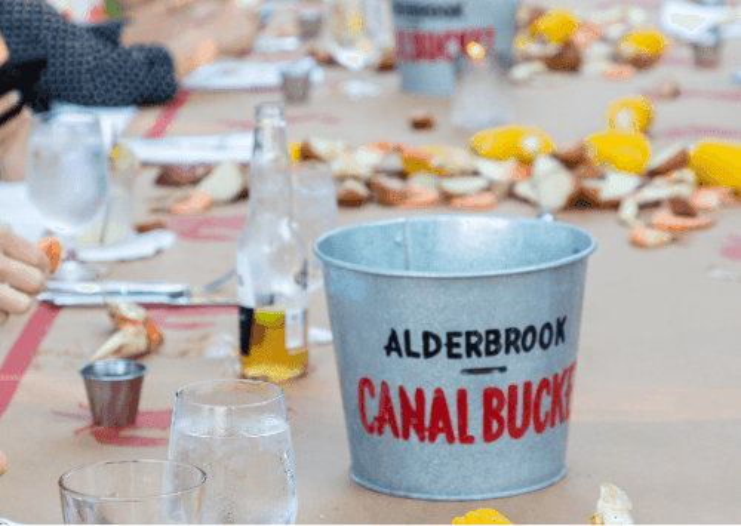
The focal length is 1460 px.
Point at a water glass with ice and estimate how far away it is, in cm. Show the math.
Location: (68, 181)
Opposite edges: (64, 110), (76, 280)
Span in pixels = √((76 - 64)² + (280 - 110)²) = 170 px
True span ≈ 16.8 cm
Distance from the camera = focal length · true span / span in pixels = 1460 · 16.8 / 170 = 144.3 cm
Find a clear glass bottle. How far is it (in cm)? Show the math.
Location: (273, 261)
Opposite edges: (270, 104), (273, 380)
Span in pixels = √((273 - 270)² + (380 - 104)²) = 276 px
True span ≈ 23.4 cm
Distance from the camera = focal length · true span / span in pixels = 1460 · 23.4 / 276 = 123.8 cm
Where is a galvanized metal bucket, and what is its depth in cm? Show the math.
Location: (457, 351)
Opposite edges: (454, 218), (460, 497)
Span in pixels = √((460 - 454)² + (497 - 218)²) = 279 px
True span ≈ 19.4 cm
Distance from the camera = focal length · true span / span in pixels = 1460 · 19.4 / 279 = 101.5 cm
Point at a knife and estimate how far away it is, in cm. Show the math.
Location: (131, 298)
Opposite edges: (37, 298), (236, 301)
Span in pixels = √((236 - 37)² + (301 - 298)²) = 199 px
True span ≈ 18.7 cm
Distance from the camera = focal length · true span / span in pixels = 1460 · 18.7 / 199 = 137.2 cm
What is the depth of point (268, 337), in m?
1.215
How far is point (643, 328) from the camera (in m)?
1.318
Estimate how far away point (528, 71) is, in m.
2.636
